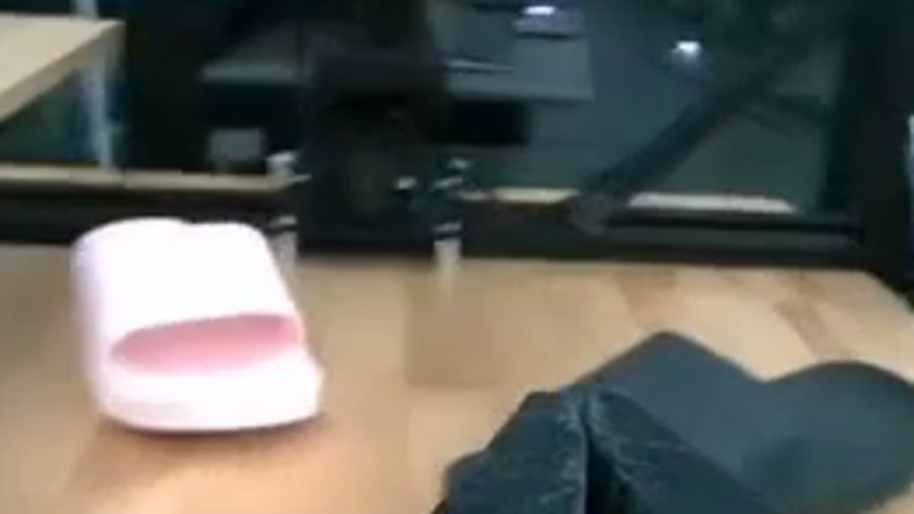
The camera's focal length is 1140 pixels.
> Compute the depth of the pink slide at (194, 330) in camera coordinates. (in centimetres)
52.4 cm
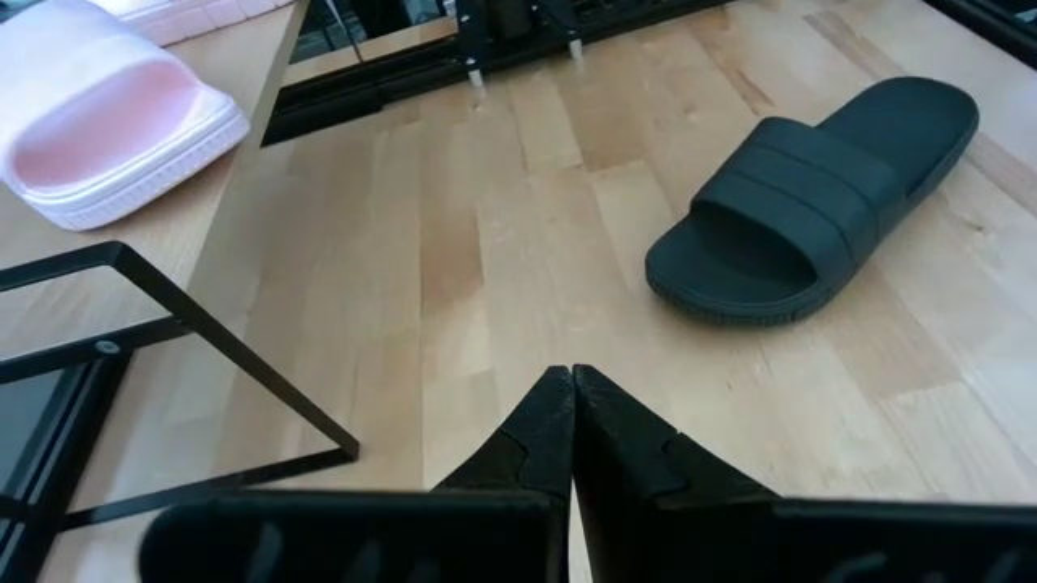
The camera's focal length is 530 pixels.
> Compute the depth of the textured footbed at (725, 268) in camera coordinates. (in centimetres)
30.0 cm
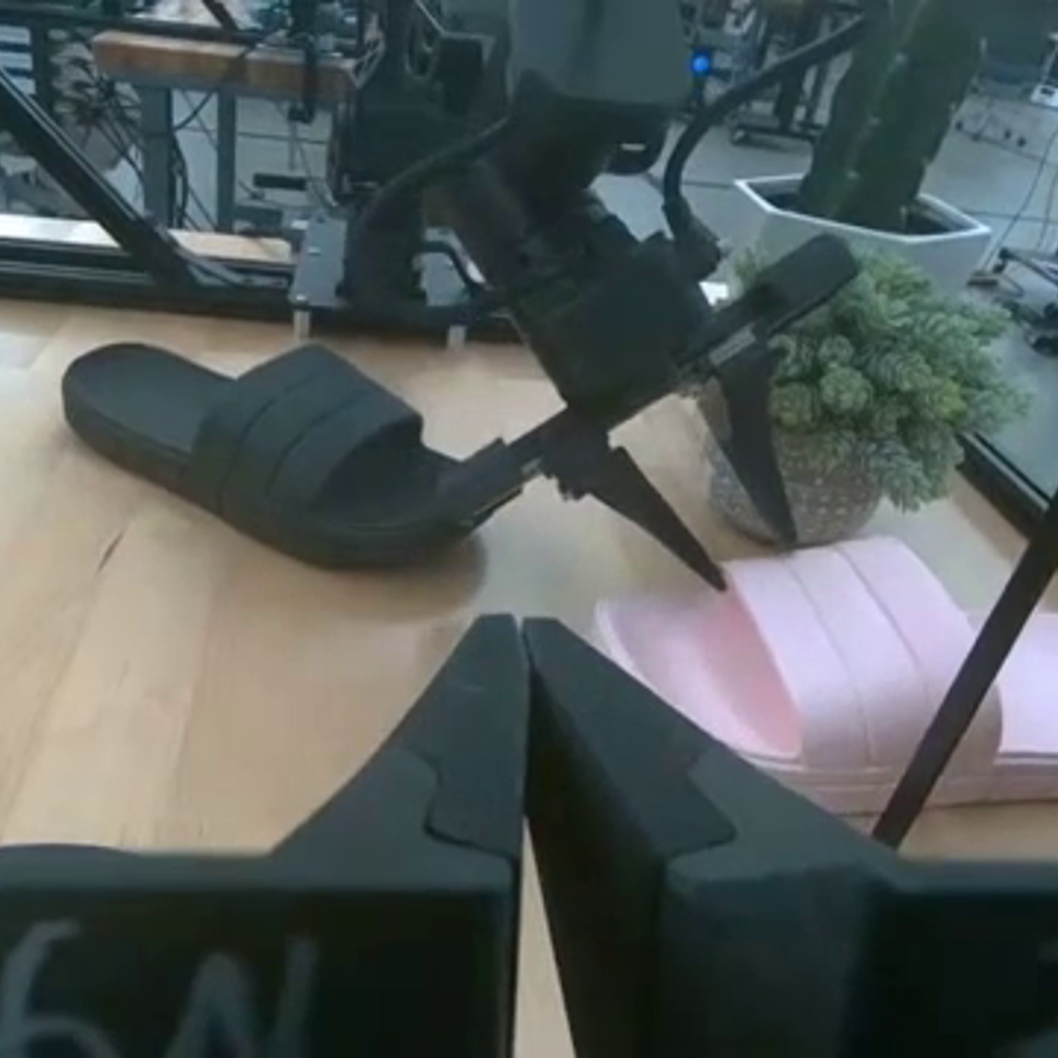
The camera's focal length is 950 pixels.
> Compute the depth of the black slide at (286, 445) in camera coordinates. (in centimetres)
42.6 cm
